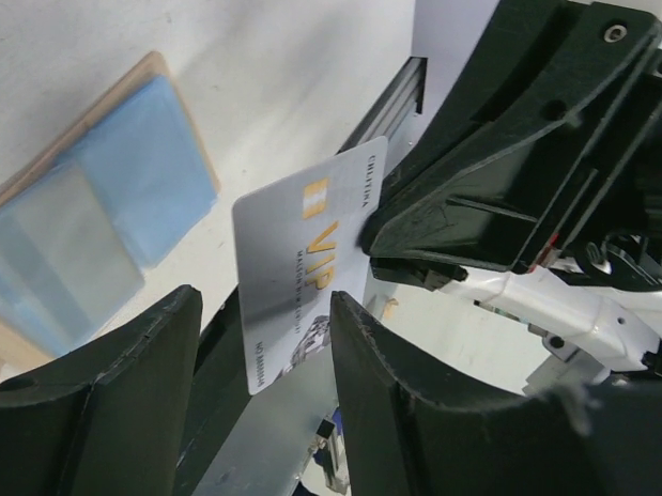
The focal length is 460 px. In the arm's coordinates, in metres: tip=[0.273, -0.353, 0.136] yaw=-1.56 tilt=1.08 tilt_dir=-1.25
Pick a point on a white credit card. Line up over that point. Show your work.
White credit card: pixel (302, 217)
Going straight down, the gripper lands at: (262, 297)
Offset right in the picture ≈ -0.001 m
Offset up in the picture ≈ 0.035 m
Picture right, in the arm's axes = (cos(yaw), sin(yaw)) = (cos(-1.56), sin(-1.56)) = (0.011, -1.000)
Picture up, in the arm's axes = (-sin(yaw), cos(yaw)) = (1.000, 0.011)
Move = offset right × picture right + offset up × picture up = -0.001 × (0.011, -1.000) + 0.035 × (1.000, 0.011) = (0.035, 0.001) m
Goal = tip + move = (0.273, -0.353) + (0.035, 0.001) = (0.308, -0.352) m
Length of the move = √(0.035² + 0.001²) = 0.035 m
Lined up already (within 0.02 m)? 0.035 ≥ 0.02, so no
